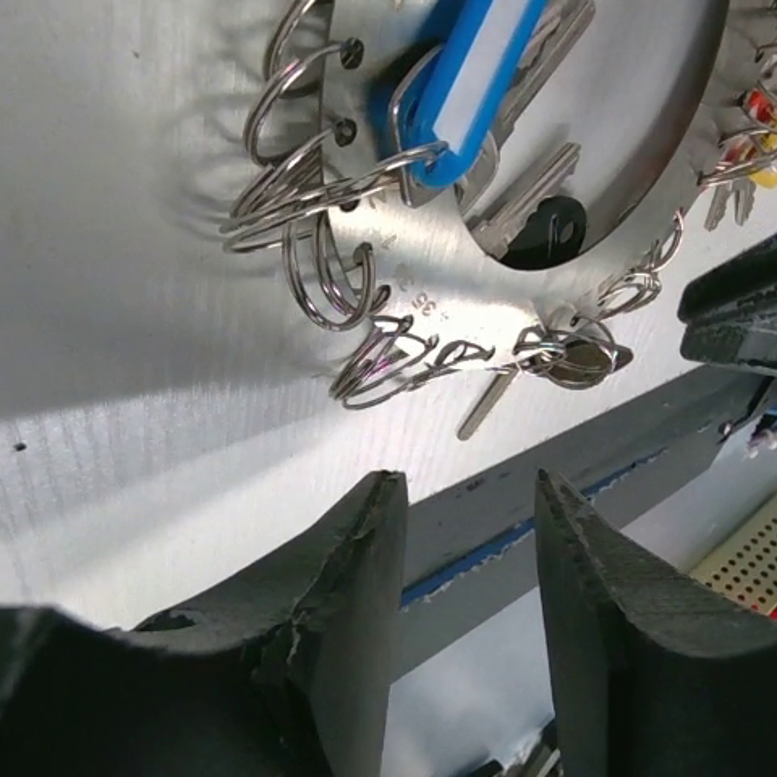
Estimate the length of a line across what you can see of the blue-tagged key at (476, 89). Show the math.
Physical span ≈ 1.4 cm
Endpoints: (431, 68), (502, 101)
Span in the image = √((502 - 431)² + (101 - 68)²) = 78 px
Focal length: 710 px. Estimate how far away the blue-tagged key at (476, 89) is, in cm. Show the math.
Distance = focal length × physical span / span in the image = 710 × 1.4 / 78 = 12.7 cm
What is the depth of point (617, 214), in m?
0.202
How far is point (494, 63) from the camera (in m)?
0.119
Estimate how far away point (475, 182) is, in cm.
15.0
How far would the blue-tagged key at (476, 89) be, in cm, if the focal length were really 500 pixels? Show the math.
Distance = focal length × physical span / span in the image = 500 × 1.4 / 78 = 9.0 cm
